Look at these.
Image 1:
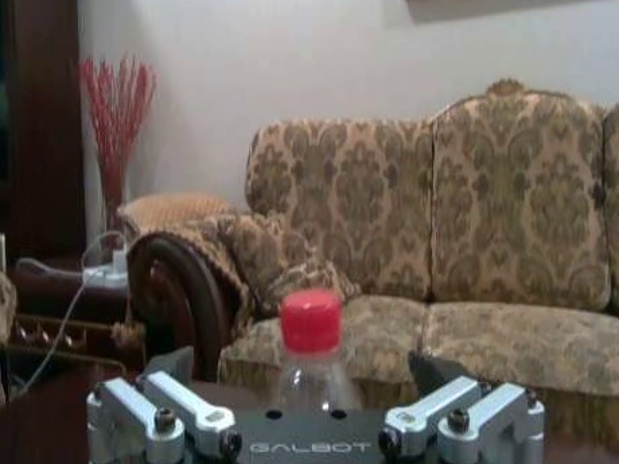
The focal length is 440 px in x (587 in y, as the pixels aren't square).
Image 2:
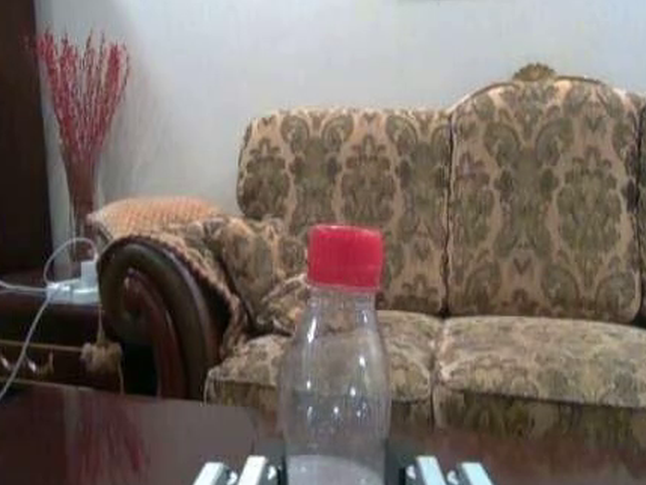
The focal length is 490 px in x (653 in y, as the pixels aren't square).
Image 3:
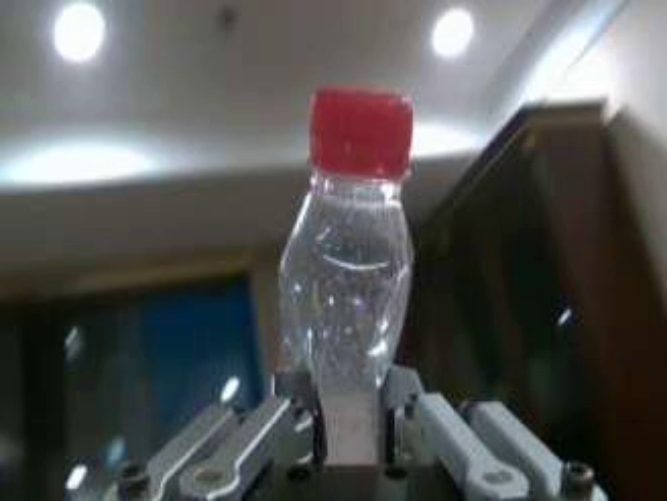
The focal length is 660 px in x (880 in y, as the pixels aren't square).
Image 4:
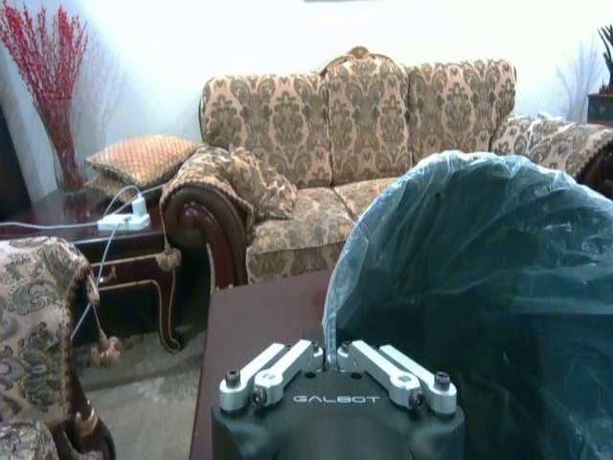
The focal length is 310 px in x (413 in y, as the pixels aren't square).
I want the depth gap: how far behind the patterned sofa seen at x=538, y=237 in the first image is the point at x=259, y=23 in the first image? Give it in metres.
Around 0.61 m deeper.
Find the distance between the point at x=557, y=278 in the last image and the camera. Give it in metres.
0.26 m, roughly.
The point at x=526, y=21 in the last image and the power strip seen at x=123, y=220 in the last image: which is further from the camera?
The point at x=526, y=21 in the last image, I'd say.
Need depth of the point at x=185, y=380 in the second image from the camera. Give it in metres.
The camera is 1.21 m from the point at x=185, y=380 in the second image.
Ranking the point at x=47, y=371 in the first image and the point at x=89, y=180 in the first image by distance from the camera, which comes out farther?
The point at x=89, y=180 in the first image is the farther one.
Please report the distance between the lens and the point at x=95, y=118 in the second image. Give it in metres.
Around 2.17 m.
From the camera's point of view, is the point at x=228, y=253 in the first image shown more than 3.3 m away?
no
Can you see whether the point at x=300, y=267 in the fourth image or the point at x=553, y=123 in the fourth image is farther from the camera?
The point at x=553, y=123 in the fourth image is further away.
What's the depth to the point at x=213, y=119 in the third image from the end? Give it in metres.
Approximately 2.16 m.
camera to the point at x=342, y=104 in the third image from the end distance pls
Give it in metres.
Somewhere near 2.01 m.
